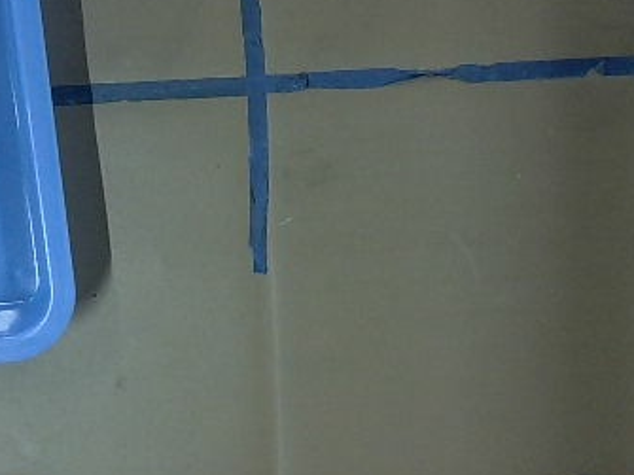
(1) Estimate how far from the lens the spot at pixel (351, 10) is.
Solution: 45.2 centimeters
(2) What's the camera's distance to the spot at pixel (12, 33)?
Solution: 43.4 centimeters
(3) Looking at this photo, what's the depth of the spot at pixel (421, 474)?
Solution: 51.3 centimeters
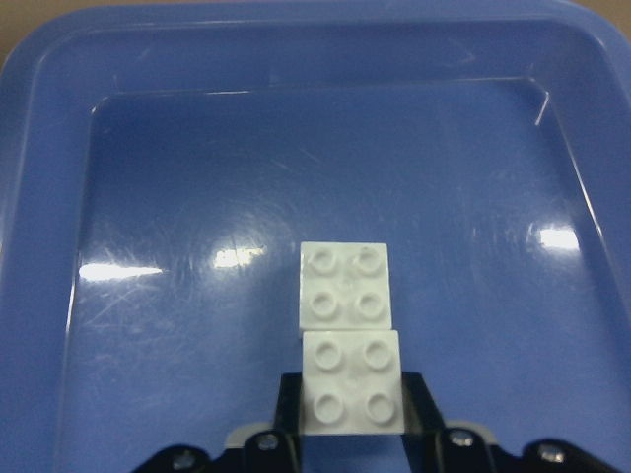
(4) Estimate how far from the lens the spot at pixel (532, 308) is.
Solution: 18.2 centimeters
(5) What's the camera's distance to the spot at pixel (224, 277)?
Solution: 18.0 centimeters
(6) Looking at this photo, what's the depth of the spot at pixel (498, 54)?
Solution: 21.8 centimeters
